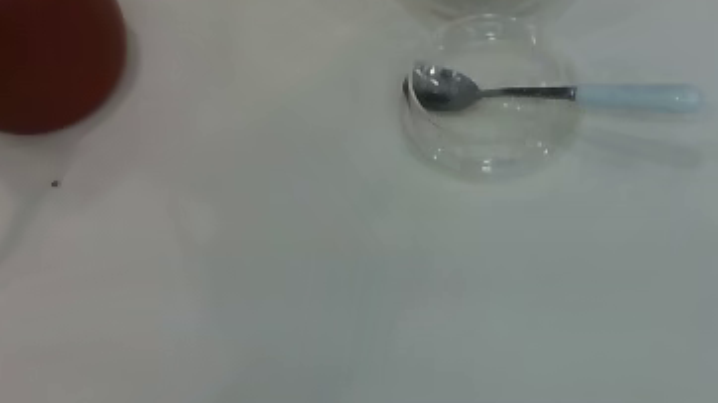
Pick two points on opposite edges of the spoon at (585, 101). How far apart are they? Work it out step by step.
Physical size ≈ 14.1 cm
Edge pixels: (405, 85), (698, 111)
Size in the image = √((698 − 405)² + (111 − 85)²) = 294 px
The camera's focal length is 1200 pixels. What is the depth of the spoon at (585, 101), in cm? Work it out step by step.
Depth = focal length × physical size / size in the image = 1200 × 14.1 / 294 = 57.6 cm
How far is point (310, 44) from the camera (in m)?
0.605
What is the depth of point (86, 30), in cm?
55.1
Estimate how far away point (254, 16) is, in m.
0.615
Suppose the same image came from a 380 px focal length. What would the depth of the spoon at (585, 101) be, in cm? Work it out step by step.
Depth = focal length × physical size / size in the image = 380 × 14.1 / 294 = 18.2 cm
